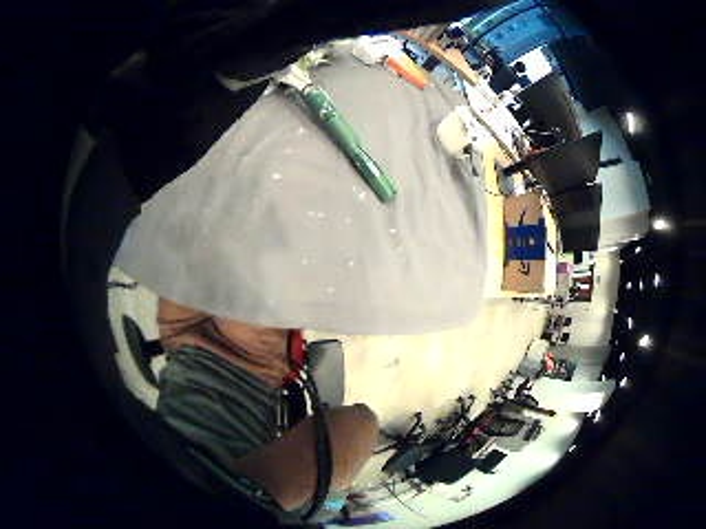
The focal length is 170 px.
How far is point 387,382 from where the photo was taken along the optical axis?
909mm

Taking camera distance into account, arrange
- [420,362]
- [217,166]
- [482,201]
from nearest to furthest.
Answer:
[217,166] < [482,201] < [420,362]

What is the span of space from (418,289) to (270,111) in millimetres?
387

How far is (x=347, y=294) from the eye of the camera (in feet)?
0.777

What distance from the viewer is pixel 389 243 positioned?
0.890 feet

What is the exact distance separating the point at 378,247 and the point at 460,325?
0.291 meters

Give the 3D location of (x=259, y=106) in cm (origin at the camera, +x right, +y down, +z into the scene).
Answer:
(-15.0, -20.7, 19.4)

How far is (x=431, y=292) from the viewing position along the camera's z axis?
0.997 feet

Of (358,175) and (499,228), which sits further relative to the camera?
(499,228)

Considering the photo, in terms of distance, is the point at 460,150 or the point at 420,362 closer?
the point at 460,150

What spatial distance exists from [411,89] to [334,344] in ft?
2.222

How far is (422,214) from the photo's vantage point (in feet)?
1.009

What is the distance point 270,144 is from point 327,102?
4.16 inches

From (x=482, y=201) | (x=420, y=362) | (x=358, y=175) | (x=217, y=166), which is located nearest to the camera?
(x=217, y=166)

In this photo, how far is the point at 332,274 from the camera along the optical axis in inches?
9.02

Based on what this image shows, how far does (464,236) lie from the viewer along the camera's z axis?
1.167 ft

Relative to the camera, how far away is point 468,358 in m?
1.245

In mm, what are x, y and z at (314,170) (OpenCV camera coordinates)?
(-60, -100, 228)

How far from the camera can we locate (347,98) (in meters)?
0.259

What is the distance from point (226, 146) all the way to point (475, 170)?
1.500 feet

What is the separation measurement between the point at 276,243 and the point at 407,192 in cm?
23.1

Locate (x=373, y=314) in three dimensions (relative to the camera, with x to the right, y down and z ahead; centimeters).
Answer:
(2.7, 11.4, 25.2)
